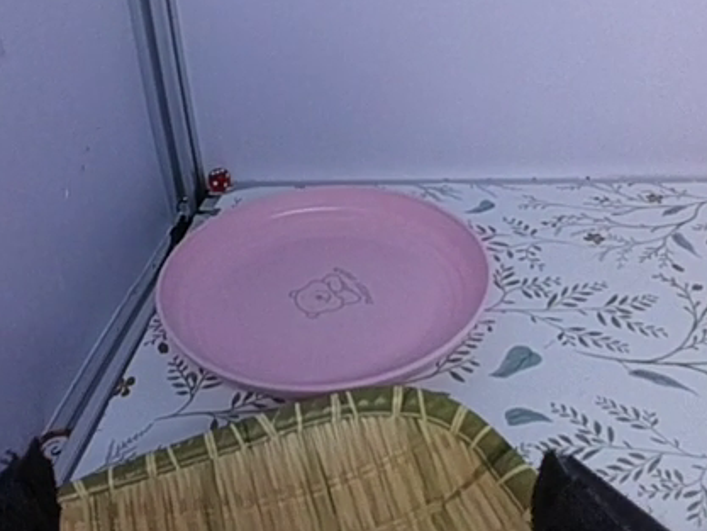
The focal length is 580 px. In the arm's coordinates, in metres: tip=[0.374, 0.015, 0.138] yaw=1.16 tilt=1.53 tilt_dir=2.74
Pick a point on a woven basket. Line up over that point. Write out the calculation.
Woven basket: at (372, 501)
Spot straight below the gripper: below the picture
Error right in the picture ≈ 0.019 m
Error up in the picture ≈ 0.074 m
Picture right, in the arm's axes = (cos(yaw), sin(yaw)) = (cos(1.16), sin(1.16)) = (0.399, 0.917)
Picture up, in the arm's axes = (-sin(yaw), cos(yaw)) = (-0.917, 0.399)
Move = error right · picture right + error up · picture up = 0.019 · (0.399, 0.917) + 0.074 · (-0.917, 0.399) = (-0.060, 0.047) m
Target = tip + move = (0.374, 0.015) + (-0.060, 0.047) = (0.314, 0.062) m
Distance to move = √((-0.060)² + 0.047²) = 0.076 m
Lined up before the move (within 0.02 m)? 0.076 ≥ 0.02, so no
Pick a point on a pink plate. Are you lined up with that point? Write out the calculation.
Pink plate: at (326, 289)
Spot straight below the gripper: below the picture
Error right in the picture ≈ 0.005 m
Error up in the picture ≈ 0.230 m
Picture right, in the arm's axes = (cos(yaw), sin(yaw)) = (cos(1.16), sin(1.16)) = (0.399, 0.917)
Picture up, in the arm's axes = (-sin(yaw), cos(yaw)) = (-0.917, 0.399)
Move = error right · picture right + error up · picture up = 0.005 · (0.399, 0.917) + 0.230 · (-0.917, 0.399) = (-0.209, 0.096) m
Target = tip + move = (0.374, 0.015) + (-0.209, 0.096) = (0.165, 0.111) m
Distance to move = √((-0.209)² + 0.096²) = 0.230 m
Lined up (within 0.02 m)? 0.230 ≥ 0.02, so no
